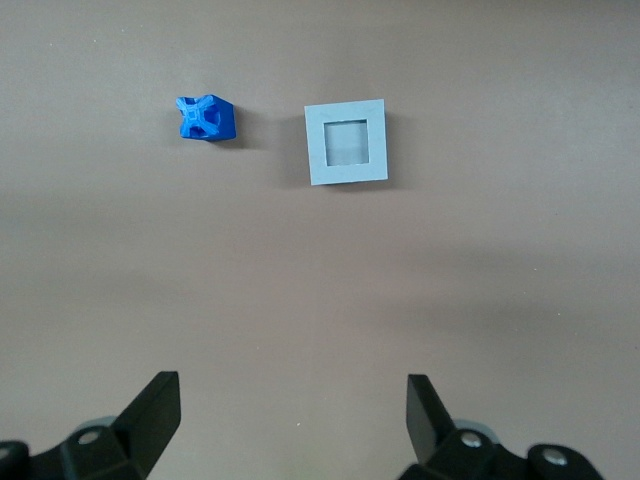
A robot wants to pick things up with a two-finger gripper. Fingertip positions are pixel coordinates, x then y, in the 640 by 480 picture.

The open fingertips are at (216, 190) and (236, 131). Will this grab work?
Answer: No

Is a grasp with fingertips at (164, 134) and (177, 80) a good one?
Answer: No

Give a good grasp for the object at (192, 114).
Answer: [[176, 91], [232, 143]]

